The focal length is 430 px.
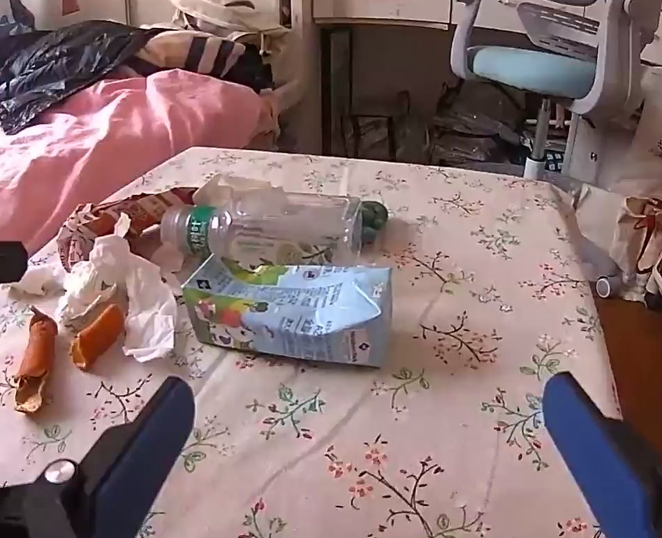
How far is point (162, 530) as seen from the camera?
0.16m

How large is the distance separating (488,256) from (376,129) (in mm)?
1235

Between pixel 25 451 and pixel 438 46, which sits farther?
pixel 438 46

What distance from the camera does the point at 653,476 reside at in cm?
5.7

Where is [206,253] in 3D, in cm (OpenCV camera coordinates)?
(-9.9, -1.2, 33.1)

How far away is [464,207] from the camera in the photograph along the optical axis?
0.42 meters

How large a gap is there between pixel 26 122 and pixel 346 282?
0.69 metres

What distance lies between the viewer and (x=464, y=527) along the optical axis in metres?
0.16

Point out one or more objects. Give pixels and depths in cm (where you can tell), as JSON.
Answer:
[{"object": "floral-cloth table", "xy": [368, 525], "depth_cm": 16.4}, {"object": "red snack wrapper", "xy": [144, 205], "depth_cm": 33.6}, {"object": "crushed blue drink carton", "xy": [297, 314], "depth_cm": 24.0}, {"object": "clear plastic bottle", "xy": [269, 226]}]

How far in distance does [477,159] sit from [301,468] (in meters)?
1.45

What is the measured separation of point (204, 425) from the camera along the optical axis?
0.21 metres

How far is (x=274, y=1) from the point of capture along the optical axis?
1.08 metres

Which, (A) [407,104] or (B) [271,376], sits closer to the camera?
(B) [271,376]

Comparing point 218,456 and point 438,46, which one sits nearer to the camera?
point 218,456

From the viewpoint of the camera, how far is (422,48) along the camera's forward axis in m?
1.53

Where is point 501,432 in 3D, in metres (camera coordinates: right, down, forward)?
(0.087, 0.086, 0.200)

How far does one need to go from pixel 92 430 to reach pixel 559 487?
0.815 ft

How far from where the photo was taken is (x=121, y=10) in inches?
45.46
